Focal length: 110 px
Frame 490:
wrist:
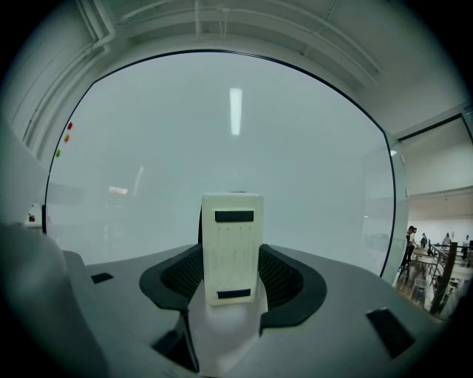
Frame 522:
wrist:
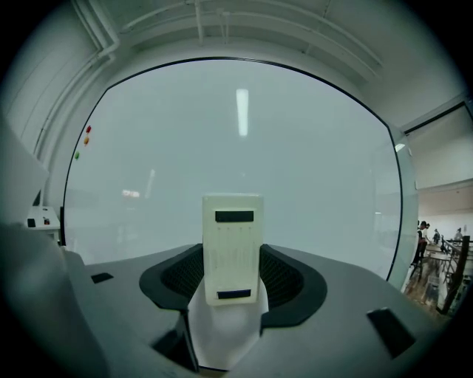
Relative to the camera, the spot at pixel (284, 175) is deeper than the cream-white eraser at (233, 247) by 2.3in.
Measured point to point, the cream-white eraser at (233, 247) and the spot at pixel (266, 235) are 2.4in apart.
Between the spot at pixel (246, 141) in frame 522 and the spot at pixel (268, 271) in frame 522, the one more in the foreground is the spot at pixel (268, 271) in frame 522.
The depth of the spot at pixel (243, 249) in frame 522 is 3.3in.
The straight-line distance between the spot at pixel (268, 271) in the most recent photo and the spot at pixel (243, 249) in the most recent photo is 1.0in.
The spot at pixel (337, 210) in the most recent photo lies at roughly 5.3in from the camera.
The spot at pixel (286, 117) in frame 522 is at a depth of 6.2in.
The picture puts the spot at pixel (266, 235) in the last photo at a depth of 5.1in.
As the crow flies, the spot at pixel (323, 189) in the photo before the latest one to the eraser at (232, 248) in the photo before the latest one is 5.5in.
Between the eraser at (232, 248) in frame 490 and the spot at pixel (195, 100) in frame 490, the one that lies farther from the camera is the spot at pixel (195, 100) in frame 490.
